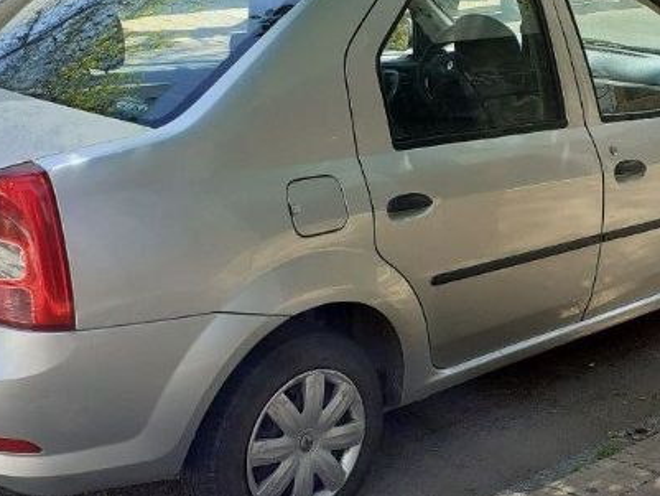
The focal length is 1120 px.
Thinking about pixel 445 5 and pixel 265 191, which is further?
pixel 445 5

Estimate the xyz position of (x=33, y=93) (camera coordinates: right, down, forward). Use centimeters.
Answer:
(-85, -44, 322)

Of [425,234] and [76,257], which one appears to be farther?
[425,234]

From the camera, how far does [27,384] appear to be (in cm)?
266

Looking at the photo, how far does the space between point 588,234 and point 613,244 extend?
16cm

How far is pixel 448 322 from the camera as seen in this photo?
3483 millimetres

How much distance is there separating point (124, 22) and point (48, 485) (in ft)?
4.64

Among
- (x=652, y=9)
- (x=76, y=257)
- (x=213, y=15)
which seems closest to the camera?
(x=76, y=257)

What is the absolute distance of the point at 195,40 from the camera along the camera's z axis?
10.6 ft

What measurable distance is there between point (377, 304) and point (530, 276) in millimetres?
699

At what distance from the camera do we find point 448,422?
410 cm

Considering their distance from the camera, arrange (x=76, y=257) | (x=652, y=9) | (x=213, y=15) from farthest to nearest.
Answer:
(x=652, y=9) > (x=213, y=15) > (x=76, y=257)

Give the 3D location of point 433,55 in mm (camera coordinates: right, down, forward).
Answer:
(333, -618, 3578)

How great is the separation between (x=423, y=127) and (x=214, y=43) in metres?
0.68

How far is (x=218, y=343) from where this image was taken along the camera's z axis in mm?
2856

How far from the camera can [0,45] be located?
11.8ft

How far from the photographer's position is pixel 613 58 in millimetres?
4090

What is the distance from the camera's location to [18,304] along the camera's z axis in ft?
8.78

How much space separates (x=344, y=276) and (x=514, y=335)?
905 mm

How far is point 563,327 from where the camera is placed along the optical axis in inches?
154

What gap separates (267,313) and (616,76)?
1.82 m

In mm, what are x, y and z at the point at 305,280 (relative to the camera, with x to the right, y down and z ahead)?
(-66, 88, 2999)
